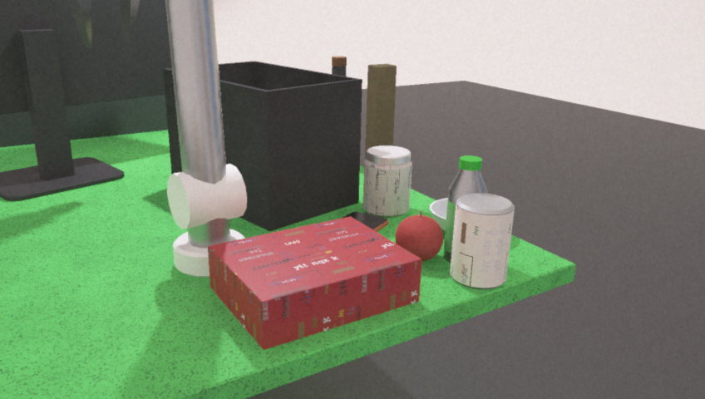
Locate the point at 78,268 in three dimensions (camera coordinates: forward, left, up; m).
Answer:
(0.817, 0.369, -0.094)

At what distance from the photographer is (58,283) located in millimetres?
778

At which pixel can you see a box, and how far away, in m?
(312,278), 0.677 m

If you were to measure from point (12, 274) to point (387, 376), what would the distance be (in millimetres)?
1142

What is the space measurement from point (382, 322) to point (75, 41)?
2.702 ft

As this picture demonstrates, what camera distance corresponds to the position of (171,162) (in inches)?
44.59

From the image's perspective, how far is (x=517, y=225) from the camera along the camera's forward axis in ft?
9.27

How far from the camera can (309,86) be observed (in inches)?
36.83

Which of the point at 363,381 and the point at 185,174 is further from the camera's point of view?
the point at 363,381

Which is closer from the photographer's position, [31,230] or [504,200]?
[504,200]

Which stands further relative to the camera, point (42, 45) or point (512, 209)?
point (42, 45)

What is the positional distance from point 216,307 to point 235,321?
4.2 cm

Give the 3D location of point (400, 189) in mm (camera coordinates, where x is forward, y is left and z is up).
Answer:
(1003, -79, 17)

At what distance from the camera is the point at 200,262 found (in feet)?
2.59

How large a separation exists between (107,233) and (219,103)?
1.031ft

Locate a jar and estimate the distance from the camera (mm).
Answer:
(387, 181), 994 mm

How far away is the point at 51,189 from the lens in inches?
42.88

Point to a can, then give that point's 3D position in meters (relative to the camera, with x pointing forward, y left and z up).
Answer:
(481, 240), at (0.761, -0.162, -0.052)

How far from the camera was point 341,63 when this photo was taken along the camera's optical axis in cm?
120.5

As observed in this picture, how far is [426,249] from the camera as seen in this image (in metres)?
0.83
